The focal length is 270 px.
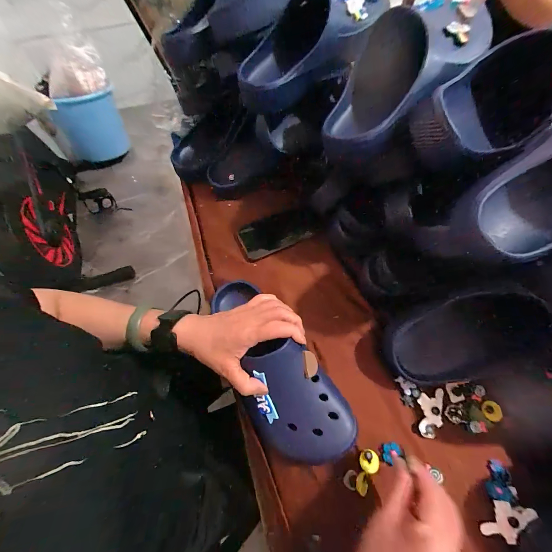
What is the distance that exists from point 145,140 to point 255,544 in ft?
5.92

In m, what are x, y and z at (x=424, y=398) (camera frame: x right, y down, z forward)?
(0.200, 0.165, 0.368)

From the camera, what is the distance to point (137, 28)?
4.030ft

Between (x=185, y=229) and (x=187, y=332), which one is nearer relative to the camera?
(x=187, y=332)

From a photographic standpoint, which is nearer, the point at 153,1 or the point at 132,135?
the point at 153,1

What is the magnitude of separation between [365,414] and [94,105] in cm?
161.6

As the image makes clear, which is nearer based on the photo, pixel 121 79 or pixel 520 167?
pixel 520 167

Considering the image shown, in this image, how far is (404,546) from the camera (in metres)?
0.23

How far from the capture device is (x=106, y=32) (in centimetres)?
128.3

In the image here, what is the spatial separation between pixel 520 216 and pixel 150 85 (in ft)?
5.97

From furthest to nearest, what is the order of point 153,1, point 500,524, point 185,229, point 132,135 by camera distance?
point 132,135, point 185,229, point 153,1, point 500,524

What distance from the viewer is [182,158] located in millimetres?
541

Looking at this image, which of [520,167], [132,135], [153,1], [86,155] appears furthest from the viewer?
[132,135]

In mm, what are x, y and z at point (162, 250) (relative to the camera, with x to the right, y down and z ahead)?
(-532, -118, 1285)

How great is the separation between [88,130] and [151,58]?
474 mm

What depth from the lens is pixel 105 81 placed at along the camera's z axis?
48.03 inches

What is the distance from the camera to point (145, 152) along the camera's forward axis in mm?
1534

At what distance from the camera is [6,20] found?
1.27m

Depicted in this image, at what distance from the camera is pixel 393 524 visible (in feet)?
0.80

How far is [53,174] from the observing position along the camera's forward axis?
1.11 metres

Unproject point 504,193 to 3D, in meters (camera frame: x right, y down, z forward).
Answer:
(0.213, -0.077, 0.255)

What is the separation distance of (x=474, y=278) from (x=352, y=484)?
301 mm

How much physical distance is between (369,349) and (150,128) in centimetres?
170.1
